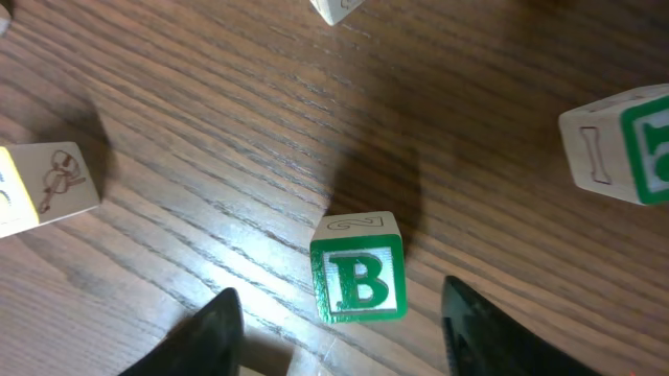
<question>Find the true width of the block seen at (356, 240). Use centimeters. Format: JSON</question>
<answer>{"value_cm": 2.9}</answer>
